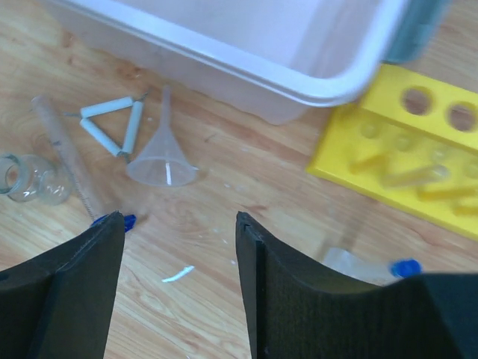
### Trimming one side off the image so that the yellow peg rack @ 414,149 is cut out, which side goes, the left or right?
right

### Should a person facing the camera turn right to look at the yellow peg rack @ 414,149?
no

